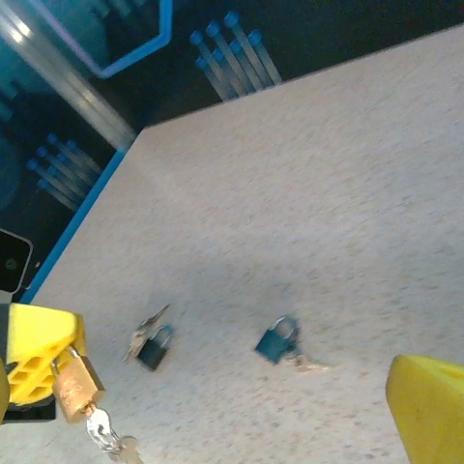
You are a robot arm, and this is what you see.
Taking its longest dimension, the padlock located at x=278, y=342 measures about 0.043 metres.
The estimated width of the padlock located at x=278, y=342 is 0.027 metres.
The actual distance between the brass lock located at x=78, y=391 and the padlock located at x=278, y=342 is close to 0.189 metres.
